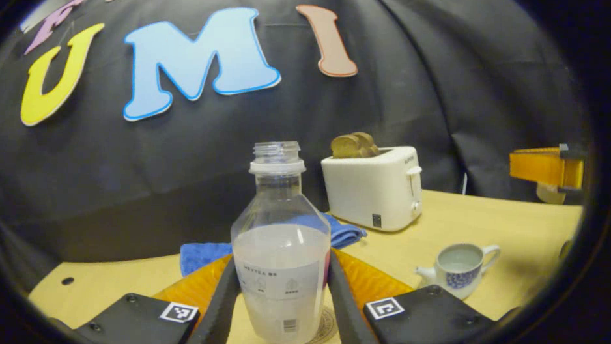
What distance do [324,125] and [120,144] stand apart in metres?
0.521

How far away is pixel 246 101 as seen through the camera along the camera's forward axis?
17.15 inches

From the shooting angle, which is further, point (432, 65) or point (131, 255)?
point (432, 65)

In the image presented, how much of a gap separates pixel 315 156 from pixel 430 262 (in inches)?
14.74

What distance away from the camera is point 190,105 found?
0.392 m

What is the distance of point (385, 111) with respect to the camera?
0.604m

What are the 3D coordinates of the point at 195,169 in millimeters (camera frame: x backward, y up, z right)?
(-408, 5, -239)

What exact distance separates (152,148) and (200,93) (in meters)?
0.182

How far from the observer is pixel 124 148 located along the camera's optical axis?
351 mm

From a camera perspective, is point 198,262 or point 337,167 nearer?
point 198,262

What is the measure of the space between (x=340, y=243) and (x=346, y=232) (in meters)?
0.025

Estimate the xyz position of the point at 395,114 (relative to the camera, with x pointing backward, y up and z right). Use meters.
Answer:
(-0.613, 0.204, 0.300)

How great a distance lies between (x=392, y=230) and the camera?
0.377 metres

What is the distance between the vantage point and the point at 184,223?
40.9 centimetres

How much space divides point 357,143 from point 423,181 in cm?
40.6

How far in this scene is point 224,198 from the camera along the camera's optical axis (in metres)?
0.432

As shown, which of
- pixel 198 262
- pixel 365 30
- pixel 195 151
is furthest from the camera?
pixel 365 30

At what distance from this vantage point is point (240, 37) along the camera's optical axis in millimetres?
412

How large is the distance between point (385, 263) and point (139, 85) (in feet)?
2.182

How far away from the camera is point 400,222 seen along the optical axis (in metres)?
0.378

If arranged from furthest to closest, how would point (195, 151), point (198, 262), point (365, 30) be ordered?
point (365, 30) → point (195, 151) → point (198, 262)

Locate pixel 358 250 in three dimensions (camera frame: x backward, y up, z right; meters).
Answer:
(-0.346, -0.161, 0.100)

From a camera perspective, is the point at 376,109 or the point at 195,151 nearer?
the point at 195,151
